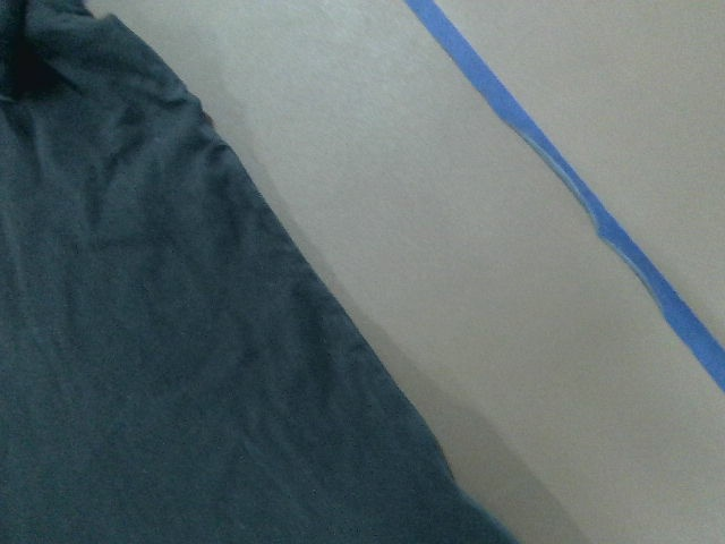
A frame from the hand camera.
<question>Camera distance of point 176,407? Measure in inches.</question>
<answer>Maybe 9.3 inches.</answer>
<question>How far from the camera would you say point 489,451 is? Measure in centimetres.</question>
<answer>21.2 centimetres.</answer>
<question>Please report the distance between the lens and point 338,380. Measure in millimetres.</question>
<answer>I'd estimate 221 millimetres.</answer>
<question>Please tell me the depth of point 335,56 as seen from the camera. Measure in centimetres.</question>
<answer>It's about 24.0 centimetres away.</answer>
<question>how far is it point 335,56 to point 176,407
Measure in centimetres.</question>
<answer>They're about 17.5 centimetres apart.</answer>
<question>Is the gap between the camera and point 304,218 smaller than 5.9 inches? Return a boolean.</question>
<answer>false</answer>
